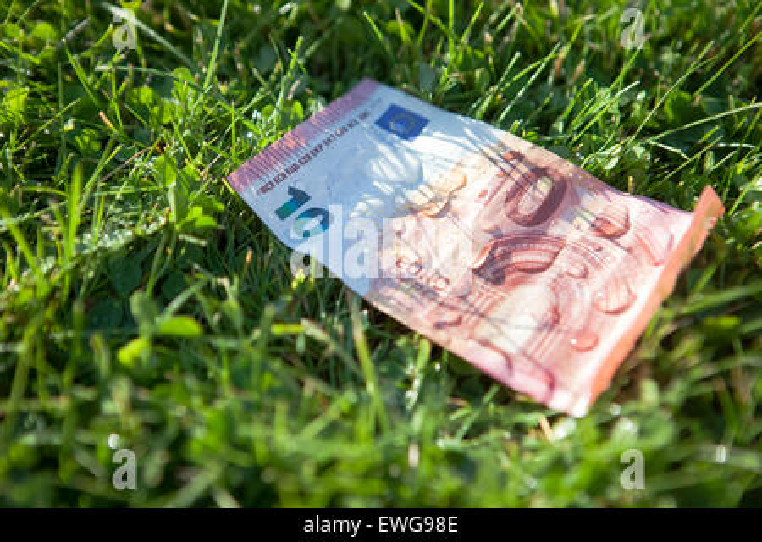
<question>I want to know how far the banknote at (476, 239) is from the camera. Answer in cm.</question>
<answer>22.9</answer>
